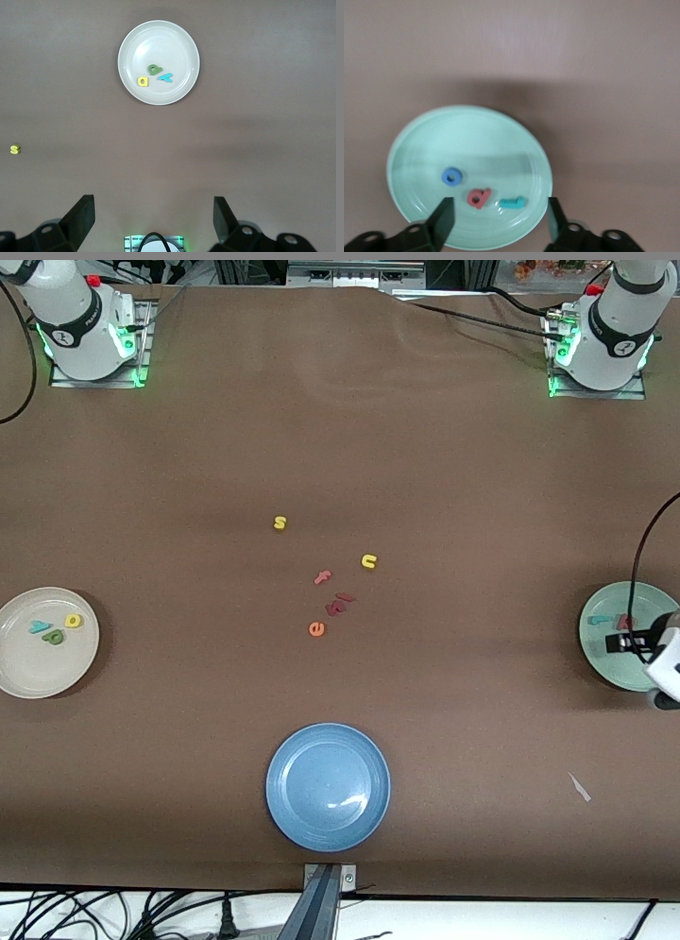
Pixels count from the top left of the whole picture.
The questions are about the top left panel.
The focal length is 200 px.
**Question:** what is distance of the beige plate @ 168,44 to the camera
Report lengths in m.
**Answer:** 0.498 meters

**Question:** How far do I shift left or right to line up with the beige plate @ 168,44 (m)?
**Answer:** right: 0.012 meters

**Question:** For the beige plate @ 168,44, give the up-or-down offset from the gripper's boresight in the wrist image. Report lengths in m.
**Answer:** up: 0.222 meters

